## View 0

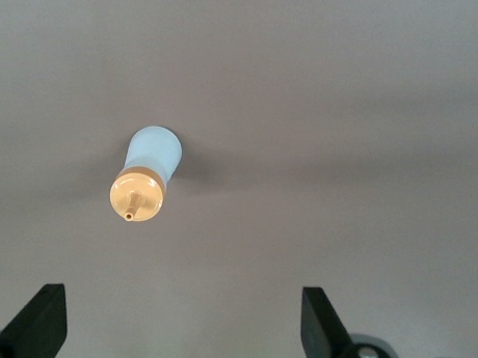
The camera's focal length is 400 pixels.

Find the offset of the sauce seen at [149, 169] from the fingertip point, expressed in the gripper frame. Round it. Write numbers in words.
five centimetres left / one centimetre up / twenty-four centimetres forward
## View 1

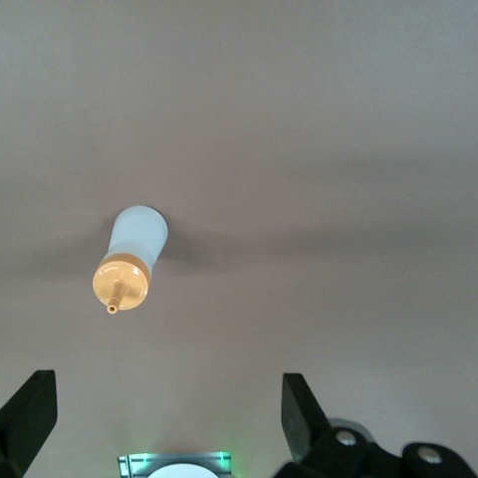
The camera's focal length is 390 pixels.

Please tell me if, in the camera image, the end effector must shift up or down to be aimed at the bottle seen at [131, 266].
up
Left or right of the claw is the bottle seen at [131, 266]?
left
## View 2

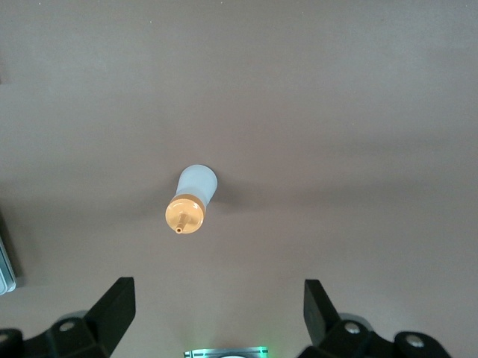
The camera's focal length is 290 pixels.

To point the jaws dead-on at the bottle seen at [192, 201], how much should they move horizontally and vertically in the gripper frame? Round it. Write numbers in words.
five centimetres left / zero centimetres up
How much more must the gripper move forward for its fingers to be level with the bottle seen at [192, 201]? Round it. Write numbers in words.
twenty-three centimetres
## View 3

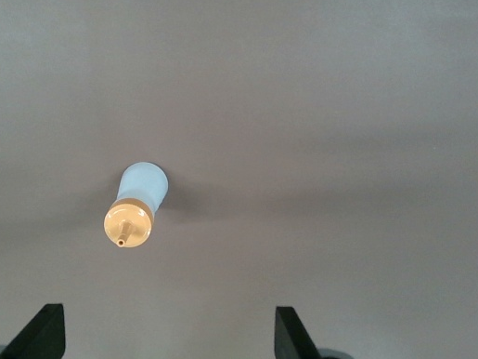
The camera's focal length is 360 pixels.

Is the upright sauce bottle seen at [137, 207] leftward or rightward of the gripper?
left
